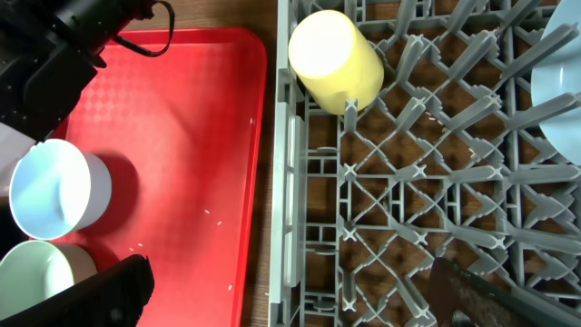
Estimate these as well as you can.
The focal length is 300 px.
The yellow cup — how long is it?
10.1 cm.
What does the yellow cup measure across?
6.3 cm.
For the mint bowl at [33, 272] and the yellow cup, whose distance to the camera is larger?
The mint bowl.
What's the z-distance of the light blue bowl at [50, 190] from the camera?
37.7 cm.
